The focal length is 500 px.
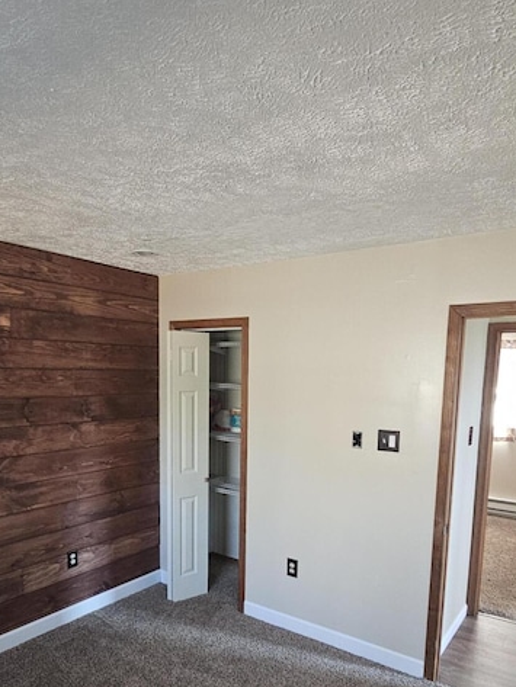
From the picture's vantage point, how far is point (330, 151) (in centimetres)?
172

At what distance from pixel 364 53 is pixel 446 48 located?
0.56 ft

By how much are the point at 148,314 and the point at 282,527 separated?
6.13ft

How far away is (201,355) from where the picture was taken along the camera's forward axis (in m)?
3.86

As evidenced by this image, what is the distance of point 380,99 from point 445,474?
6.45 feet

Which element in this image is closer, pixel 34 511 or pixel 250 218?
pixel 250 218

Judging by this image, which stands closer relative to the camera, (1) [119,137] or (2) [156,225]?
(1) [119,137]

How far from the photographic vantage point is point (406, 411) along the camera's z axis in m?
2.83

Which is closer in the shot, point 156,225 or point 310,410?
point 156,225

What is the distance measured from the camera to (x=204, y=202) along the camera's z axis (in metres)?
2.22

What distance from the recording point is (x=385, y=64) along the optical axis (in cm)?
127

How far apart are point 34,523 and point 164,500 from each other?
3.59 feet

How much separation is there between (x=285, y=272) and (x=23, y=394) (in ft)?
5.89

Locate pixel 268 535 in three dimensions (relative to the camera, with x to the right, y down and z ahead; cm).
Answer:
(7, 134, 327)

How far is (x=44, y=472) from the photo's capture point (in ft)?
9.99

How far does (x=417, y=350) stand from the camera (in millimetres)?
2832

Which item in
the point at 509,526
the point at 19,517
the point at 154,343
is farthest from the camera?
the point at 509,526

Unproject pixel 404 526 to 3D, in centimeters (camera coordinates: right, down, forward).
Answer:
(84, 107, 277)

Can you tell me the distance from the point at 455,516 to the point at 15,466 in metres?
2.78

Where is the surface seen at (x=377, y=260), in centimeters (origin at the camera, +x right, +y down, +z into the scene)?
(66, -43, 300)

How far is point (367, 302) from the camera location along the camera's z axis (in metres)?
3.01

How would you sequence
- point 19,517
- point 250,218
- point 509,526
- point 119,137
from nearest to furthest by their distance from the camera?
point 119,137, point 250,218, point 19,517, point 509,526

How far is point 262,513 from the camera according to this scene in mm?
3313
